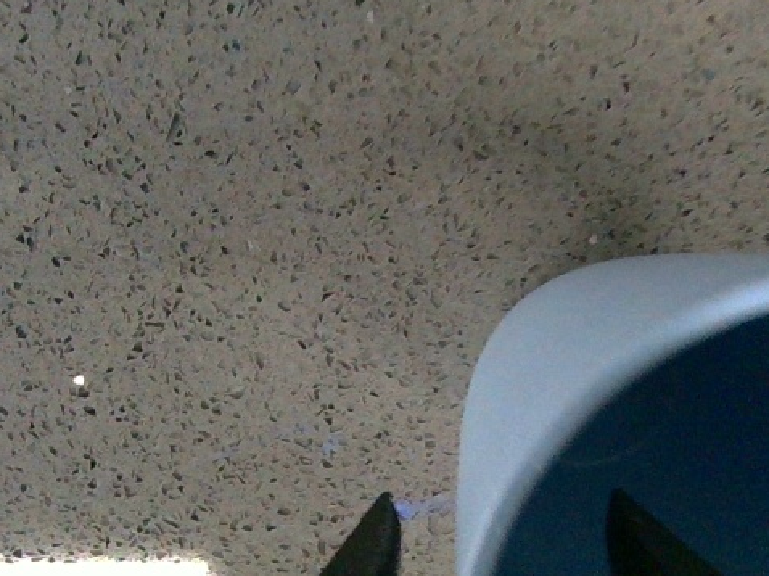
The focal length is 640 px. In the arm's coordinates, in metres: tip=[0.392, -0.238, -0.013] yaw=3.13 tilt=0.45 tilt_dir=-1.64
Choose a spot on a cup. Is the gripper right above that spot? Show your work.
Cup: at (662, 351)
Where the gripper would land: (486, 512)
Offset right in the image ≈ 0.013 m
Offset up in the image ≈ 0.027 m
Image right, in the arm's axes = (cos(yaw), sin(yaw)) = (cos(3.13), sin(3.13)) = (-1.000, 0.012)
Image up, in the arm's axes = (-sin(yaw), cos(yaw)) = (-0.012, -1.000)
Move = offset right × image right + offset up × image up = 0.013 × (-1.000, 0.012) + 0.027 × (-0.012, -1.000) = (-0.013, -0.027) m
New position = tip + move = (0.392, -0.238) + (-0.013, -0.027) = (0.379, -0.265) m
Length of the move = √((-0.013)² + (-0.027)²) = 0.030 m
Lined up (within 0.02 m)? 0.030 ≥ 0.02, so no
